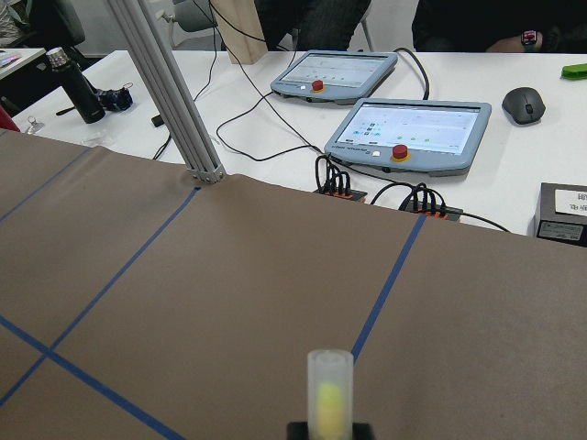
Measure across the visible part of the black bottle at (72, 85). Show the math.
Actual size ≈ 6.8 cm
Edges: (65, 90), (85, 78)
Size in the image = √((85 − 65)² + (90 − 78)²) = 23 px
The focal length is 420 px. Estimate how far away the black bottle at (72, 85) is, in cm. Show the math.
Depth = focal length × actual size / size in the image = 420 × 6.8 / 23 = 124.2 cm
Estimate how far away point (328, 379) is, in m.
0.147
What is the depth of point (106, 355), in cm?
56.6
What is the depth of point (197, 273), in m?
0.631
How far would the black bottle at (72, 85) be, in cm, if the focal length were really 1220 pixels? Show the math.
Depth = focal length × actual size / size in the image = 1220 × 6.8 / 23 = 360.7 cm
